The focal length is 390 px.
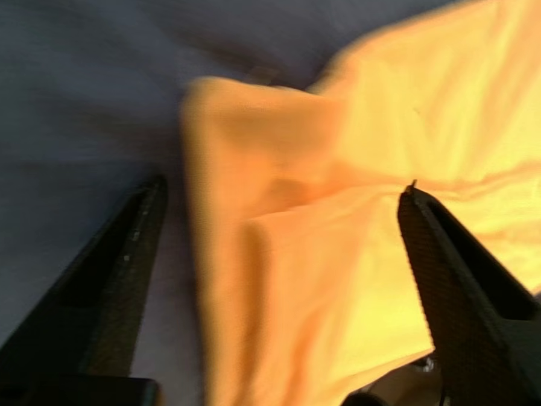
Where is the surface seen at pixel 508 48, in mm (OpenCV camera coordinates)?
(137, -89, 233)

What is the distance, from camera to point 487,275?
0.292ft

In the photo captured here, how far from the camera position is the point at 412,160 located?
0.634ft

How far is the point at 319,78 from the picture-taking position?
159mm

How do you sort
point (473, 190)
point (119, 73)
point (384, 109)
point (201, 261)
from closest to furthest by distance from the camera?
1. point (119, 73)
2. point (201, 261)
3. point (384, 109)
4. point (473, 190)

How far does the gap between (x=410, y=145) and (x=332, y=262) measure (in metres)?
0.076

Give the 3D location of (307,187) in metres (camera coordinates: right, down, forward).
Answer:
(0.013, -0.006, 0.147)

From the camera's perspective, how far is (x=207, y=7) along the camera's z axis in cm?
12.7

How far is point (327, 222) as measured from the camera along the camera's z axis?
149mm

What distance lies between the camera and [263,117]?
0.128m

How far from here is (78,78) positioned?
0.104 m

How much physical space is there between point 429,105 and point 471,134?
4.0cm

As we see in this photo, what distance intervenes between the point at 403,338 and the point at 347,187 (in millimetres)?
113

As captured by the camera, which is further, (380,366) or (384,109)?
(380,366)

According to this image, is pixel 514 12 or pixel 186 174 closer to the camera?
pixel 186 174

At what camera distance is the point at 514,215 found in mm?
253

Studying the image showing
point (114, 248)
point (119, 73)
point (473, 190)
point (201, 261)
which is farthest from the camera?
point (473, 190)

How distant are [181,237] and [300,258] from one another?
0.146ft

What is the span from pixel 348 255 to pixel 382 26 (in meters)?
0.104

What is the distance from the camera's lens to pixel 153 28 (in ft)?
0.380

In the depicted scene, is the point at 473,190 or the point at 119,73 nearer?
the point at 119,73

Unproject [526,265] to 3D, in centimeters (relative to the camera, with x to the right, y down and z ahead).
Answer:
(18.5, 4.5, 29.0)

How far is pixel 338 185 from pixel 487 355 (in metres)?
0.091
